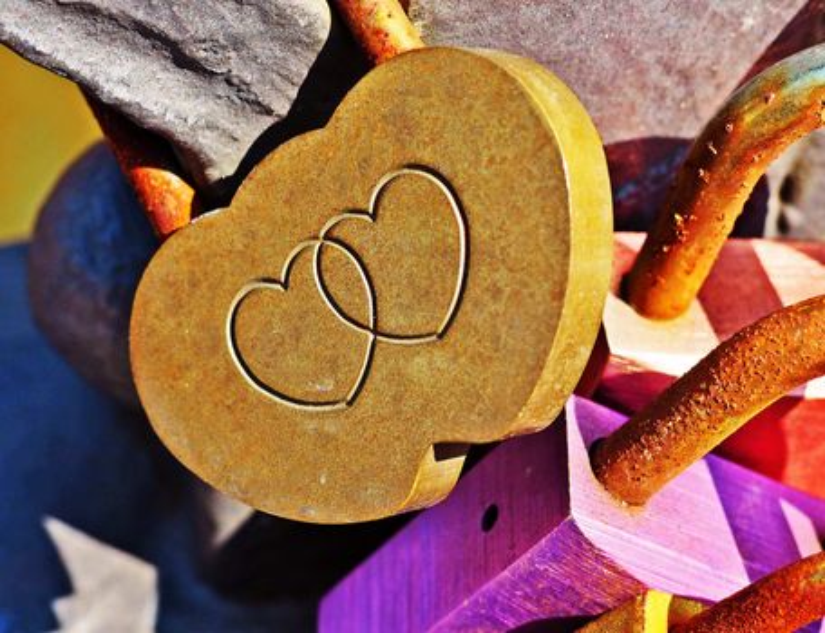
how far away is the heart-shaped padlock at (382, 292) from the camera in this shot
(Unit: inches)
Around 6.4in.

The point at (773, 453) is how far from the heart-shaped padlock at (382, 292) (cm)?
Just about 5.5cm.

